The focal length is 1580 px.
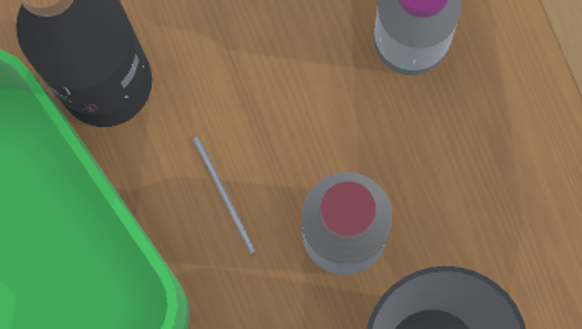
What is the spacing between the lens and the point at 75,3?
0.79 m

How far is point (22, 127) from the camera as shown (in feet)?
3.25

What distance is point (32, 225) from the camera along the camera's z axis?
980 millimetres

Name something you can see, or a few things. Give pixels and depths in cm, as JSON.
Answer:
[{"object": "bottle", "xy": [80, 40], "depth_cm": 82.8}]

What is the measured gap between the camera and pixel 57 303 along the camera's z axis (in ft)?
3.19

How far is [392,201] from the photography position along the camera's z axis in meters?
0.98

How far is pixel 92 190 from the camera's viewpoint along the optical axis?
0.98 meters
